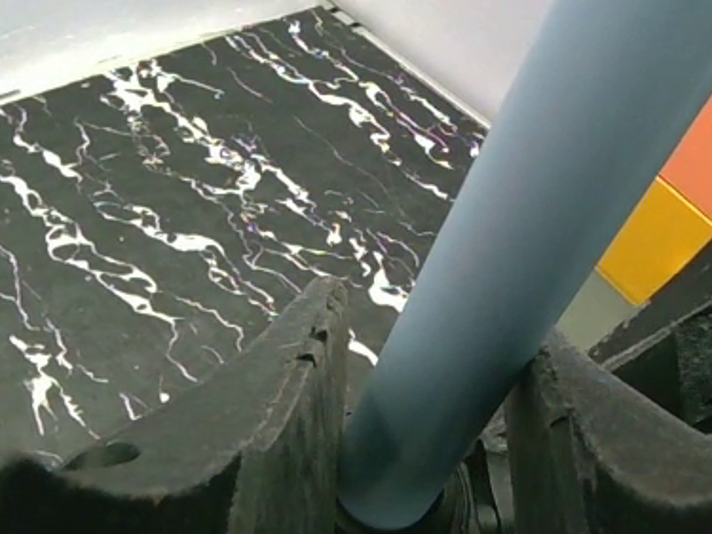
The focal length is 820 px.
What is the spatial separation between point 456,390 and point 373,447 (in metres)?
0.021

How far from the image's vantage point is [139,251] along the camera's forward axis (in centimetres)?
54.5

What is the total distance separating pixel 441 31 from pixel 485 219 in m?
0.746

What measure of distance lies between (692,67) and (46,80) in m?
0.620

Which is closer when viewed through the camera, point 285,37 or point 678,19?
point 678,19

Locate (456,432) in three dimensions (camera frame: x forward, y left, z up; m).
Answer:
(0.122, -0.015, -0.024)

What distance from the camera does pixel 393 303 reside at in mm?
577

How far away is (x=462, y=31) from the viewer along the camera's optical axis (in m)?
0.789

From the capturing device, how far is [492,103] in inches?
31.49

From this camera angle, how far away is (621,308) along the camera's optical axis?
0.506 m

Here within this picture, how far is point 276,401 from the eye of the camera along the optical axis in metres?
0.101

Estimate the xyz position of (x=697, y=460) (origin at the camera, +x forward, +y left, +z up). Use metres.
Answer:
(0.078, -0.033, -0.019)

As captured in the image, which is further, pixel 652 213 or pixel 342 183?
pixel 342 183

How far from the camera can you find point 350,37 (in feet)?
2.607

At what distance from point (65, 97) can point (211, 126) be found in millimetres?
107

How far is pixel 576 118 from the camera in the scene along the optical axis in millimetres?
85

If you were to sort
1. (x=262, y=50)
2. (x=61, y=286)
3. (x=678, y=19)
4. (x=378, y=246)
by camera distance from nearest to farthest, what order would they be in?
(x=678, y=19) < (x=61, y=286) < (x=378, y=246) < (x=262, y=50)

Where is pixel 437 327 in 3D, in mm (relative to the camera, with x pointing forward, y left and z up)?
(111, -11, -8)

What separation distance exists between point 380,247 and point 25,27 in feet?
0.979

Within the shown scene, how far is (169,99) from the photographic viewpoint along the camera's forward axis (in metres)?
0.655

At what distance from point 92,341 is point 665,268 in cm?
33.5

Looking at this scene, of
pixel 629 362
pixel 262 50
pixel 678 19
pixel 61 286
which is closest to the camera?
pixel 678 19

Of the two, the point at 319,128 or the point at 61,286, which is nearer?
the point at 61,286
